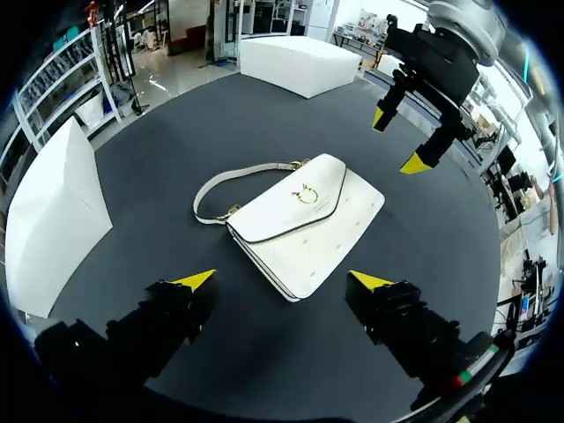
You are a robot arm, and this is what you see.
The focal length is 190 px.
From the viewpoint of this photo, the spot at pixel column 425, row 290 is 10.0 inches away.
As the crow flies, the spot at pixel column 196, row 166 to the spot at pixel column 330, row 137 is 12.1 inches.
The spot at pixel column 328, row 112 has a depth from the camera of 18.7 inches.
